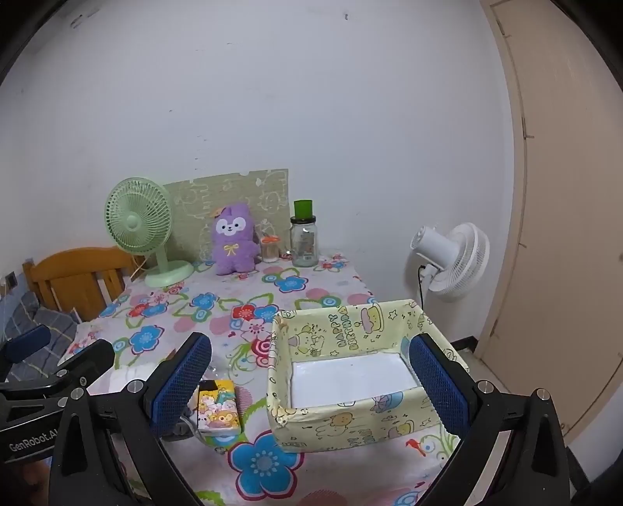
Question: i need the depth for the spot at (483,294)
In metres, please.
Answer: 1.025m

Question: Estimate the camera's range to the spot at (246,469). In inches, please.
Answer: 7.2in

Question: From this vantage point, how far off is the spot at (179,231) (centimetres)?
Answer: 73.4cm

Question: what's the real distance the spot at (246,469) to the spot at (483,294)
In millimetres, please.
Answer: 1299mm

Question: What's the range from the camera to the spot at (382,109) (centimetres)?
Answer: 66.2cm

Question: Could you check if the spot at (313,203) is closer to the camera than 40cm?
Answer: nope

